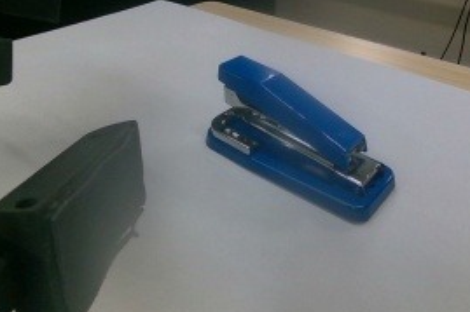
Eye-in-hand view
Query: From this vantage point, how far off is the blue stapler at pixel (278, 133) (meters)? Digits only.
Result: 0.254
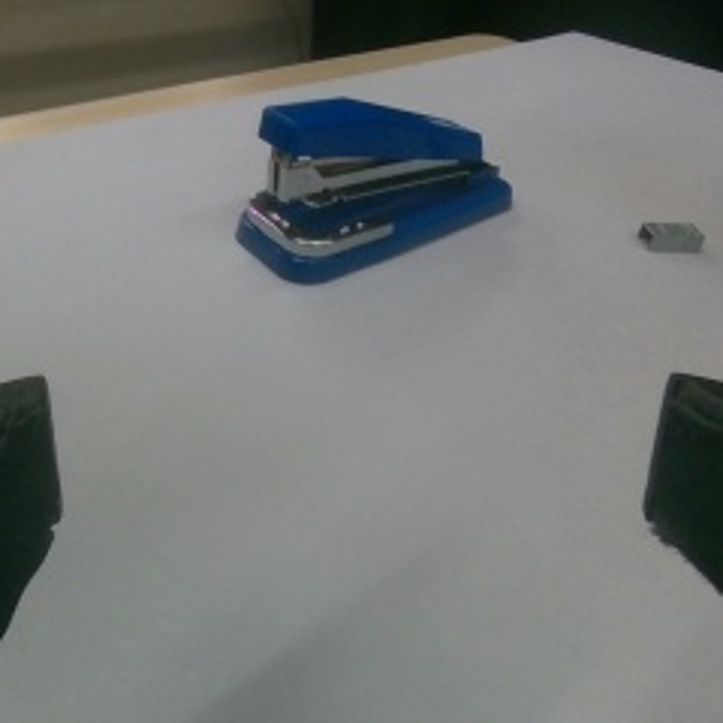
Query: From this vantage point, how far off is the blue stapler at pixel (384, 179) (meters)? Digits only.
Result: 0.283
